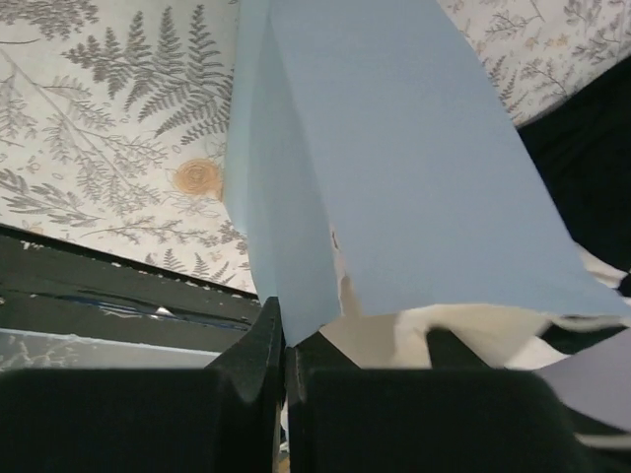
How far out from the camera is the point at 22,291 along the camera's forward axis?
371mm

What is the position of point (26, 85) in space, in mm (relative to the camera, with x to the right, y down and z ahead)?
(-180, -94, 253)

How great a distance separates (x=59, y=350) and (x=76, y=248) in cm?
16.5

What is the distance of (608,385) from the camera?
0.74 meters

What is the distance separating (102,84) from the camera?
0.894 ft

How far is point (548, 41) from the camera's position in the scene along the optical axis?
16.31 inches

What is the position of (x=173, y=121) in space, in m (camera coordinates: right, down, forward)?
(-0.107, -0.086, 0.314)

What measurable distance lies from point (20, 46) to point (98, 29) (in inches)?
1.78

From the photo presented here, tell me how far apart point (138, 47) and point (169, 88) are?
34 millimetres

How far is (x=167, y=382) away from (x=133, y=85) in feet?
0.97

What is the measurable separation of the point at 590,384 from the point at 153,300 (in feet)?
2.46

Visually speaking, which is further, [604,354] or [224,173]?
[604,354]

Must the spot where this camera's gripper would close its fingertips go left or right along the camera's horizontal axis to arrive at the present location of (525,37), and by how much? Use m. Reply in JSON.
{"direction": "right", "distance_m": 0.202}

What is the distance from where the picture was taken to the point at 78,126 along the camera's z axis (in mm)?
286

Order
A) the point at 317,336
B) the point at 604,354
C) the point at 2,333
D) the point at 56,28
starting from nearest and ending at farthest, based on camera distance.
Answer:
the point at 317,336
the point at 56,28
the point at 2,333
the point at 604,354

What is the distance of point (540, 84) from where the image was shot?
458 mm

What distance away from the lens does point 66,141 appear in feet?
0.95

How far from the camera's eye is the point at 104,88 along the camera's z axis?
275mm

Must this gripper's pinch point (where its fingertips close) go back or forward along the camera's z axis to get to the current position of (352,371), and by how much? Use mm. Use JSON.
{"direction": "back", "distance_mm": 113}

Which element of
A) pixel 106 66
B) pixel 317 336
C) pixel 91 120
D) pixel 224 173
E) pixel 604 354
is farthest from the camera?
pixel 604 354

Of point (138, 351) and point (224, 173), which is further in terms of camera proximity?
point (138, 351)

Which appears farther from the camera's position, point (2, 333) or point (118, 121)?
point (2, 333)

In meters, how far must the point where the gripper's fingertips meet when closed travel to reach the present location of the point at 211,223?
0.28

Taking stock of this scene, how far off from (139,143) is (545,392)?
0.33 metres

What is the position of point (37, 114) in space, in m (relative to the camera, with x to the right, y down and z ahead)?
(-0.184, -0.081, 0.269)

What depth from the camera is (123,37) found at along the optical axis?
0.26m

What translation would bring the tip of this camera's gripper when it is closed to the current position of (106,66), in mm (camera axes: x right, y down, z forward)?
(-124, -130, 117)
